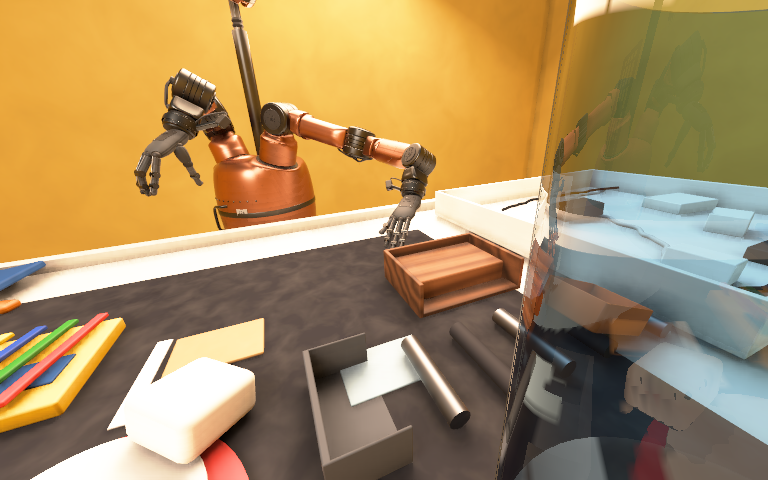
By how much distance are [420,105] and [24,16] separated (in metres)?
2.304

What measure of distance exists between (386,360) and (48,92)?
2.373 metres

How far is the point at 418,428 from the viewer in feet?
0.990

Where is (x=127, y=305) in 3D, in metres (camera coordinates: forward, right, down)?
(0.556, -0.508, 0.130)

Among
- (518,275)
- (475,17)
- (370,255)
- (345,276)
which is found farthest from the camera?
(475,17)

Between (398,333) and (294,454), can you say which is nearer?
(294,454)

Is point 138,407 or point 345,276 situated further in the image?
point 345,276

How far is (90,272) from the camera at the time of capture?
74.1 centimetres

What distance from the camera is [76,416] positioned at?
335 mm

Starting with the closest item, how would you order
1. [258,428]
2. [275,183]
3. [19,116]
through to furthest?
[258,428]
[275,183]
[19,116]

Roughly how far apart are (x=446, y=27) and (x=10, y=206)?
3083 millimetres

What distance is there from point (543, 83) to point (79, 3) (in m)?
3.315

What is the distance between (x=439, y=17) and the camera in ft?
7.078

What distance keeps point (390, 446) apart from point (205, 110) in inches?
28.69

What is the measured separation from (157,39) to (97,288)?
1722 mm

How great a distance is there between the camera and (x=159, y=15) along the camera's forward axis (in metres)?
1.597

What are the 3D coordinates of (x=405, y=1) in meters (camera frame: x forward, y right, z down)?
(2.035, 0.156, -1.726)

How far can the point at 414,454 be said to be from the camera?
10.94 inches

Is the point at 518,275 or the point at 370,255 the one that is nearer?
the point at 518,275

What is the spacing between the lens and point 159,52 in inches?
64.80

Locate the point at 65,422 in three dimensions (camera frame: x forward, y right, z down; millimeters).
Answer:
(328, -372, 213)

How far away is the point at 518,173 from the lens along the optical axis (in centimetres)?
295.4

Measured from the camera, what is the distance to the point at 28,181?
1619mm
